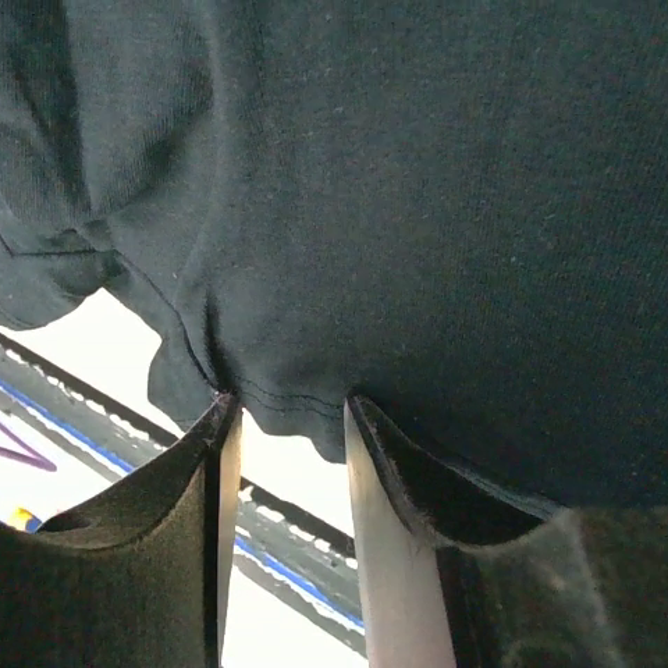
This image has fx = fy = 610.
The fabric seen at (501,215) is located 0.079 m from the end effector's fingertips.
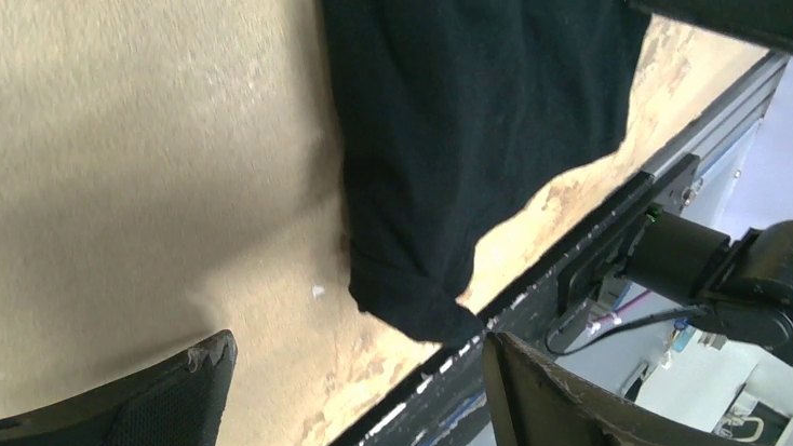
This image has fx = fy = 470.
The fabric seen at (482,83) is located 0.094 m from the end effector's fingertips.
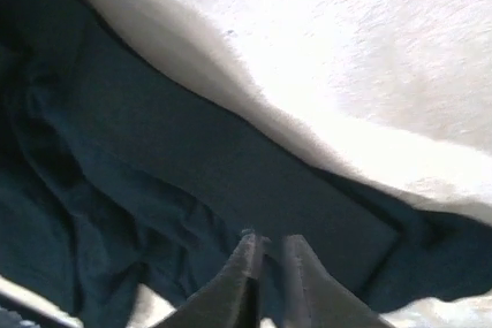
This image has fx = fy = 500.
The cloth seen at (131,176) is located 0.089 m from the end effector's fingertips.
